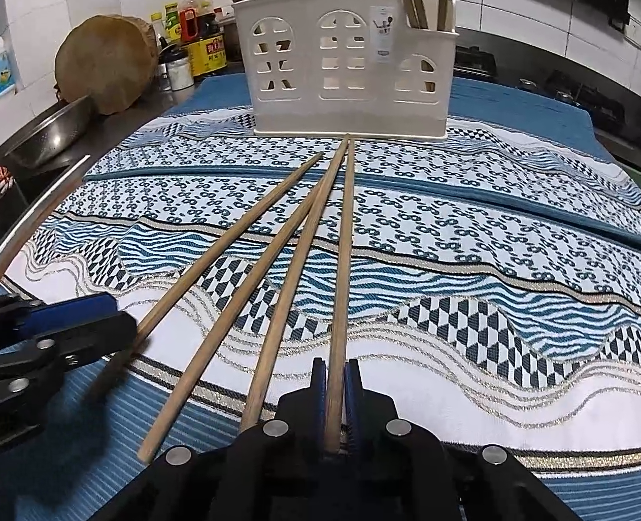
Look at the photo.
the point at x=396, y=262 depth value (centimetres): 16.7
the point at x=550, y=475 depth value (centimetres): 8.0
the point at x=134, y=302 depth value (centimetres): 16.3
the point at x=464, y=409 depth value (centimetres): 10.9
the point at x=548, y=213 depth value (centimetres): 18.7
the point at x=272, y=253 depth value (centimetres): 17.4
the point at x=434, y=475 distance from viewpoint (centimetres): 5.5
